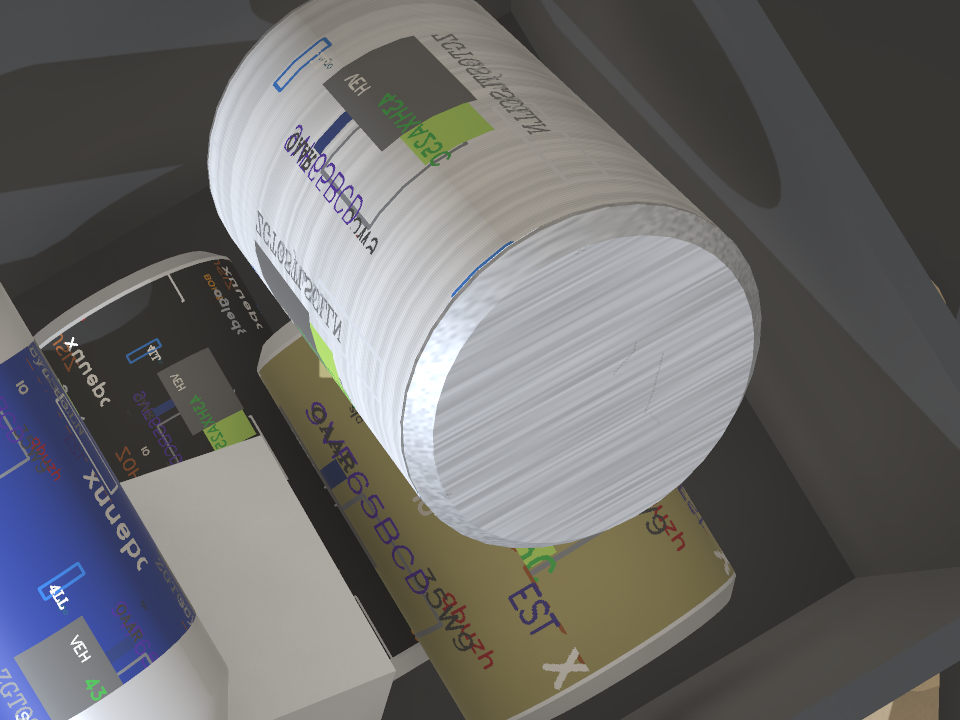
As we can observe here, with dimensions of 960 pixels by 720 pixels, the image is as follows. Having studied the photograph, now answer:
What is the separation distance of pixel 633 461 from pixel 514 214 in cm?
5.8

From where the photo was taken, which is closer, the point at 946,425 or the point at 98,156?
the point at 946,425

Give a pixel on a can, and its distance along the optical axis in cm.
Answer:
(482, 266), 38.1 cm

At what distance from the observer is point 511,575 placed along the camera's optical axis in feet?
1.645

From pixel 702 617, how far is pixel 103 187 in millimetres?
189

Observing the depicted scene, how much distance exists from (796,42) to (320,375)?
203mm

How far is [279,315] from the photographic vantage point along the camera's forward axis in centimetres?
62.1

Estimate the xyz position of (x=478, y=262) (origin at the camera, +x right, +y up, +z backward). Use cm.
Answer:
(0.0, 1.7, -38.2)

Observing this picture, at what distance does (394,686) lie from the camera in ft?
1.999

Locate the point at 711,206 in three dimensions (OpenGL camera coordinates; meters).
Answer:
(0.054, 0.036, -0.517)

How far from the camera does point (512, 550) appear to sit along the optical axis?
501 millimetres

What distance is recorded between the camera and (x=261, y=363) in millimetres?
526

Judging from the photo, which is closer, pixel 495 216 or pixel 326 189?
pixel 495 216

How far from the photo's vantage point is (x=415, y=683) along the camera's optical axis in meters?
0.609

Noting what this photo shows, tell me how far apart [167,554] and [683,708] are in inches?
5.27

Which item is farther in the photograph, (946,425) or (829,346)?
(829,346)

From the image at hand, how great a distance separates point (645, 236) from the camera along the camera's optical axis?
387mm

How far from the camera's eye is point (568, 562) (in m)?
0.500
